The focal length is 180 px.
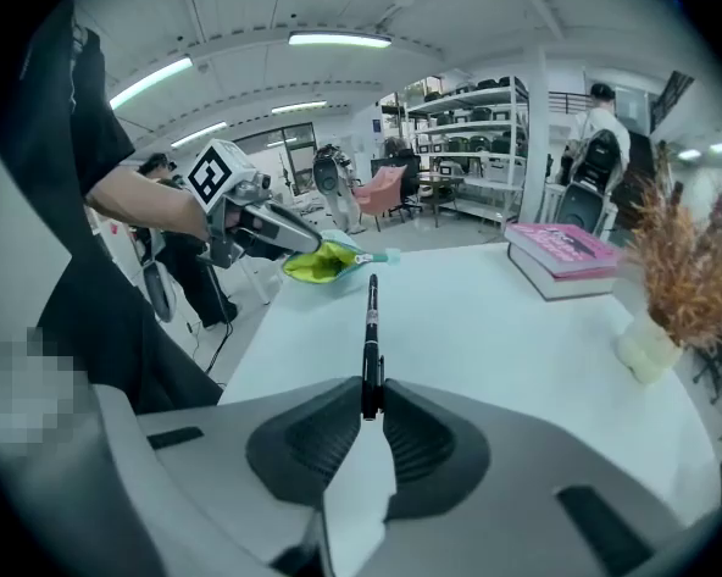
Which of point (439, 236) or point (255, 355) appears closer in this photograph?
point (255, 355)

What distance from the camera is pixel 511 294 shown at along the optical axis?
0.861 feet

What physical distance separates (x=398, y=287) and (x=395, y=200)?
2604mm

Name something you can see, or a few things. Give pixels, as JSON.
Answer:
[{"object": "pen", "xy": [372, 326]}]

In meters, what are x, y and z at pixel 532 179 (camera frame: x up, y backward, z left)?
(1.477, -1.673, -2.253)

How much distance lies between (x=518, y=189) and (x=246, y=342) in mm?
3208

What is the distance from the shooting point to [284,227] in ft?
0.668

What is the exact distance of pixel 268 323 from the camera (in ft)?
1.005

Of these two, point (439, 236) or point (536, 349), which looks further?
point (439, 236)

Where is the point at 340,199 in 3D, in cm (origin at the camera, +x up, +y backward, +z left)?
(127.2, -250.0, 29.7)

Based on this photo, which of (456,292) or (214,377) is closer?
(456,292)

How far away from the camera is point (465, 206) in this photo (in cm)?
255.4

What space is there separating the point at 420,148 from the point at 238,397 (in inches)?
155.82

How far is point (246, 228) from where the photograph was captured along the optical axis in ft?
0.650

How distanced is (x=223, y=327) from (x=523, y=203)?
397.3cm

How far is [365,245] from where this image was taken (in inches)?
91.95

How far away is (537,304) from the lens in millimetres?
231

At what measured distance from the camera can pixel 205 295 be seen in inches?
57.12
